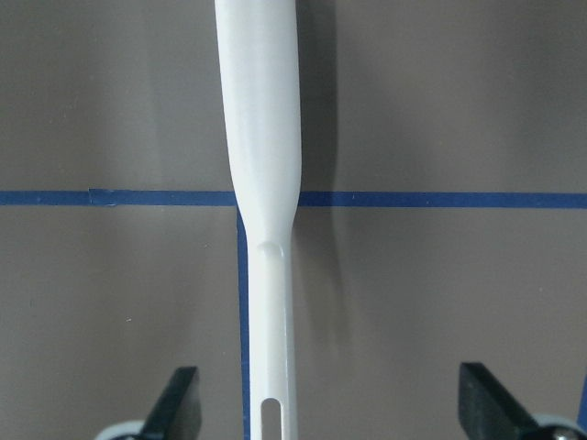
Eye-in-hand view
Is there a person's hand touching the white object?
No, no hand is in view.
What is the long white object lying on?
It is lying on a grey surface marked with blue lines.
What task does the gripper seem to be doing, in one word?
Grasping
How far away along the pointing direction is the handle seen at (261, 138) from the gripper fingertips (centimetres)? Use a full sentence.
The gripper's remaining advance to be level with the handle seen at (261, 138) is 6.1cm.
Please state the horizontal and vertical adjustment that aligns the gripper's axis with the handle seen at (261, 138). In centimetres, please. Use a full sentence.
To face the handle seen at (261, 138) head-on, the hand should translate 2.9cm to the left and 9.4cm up.
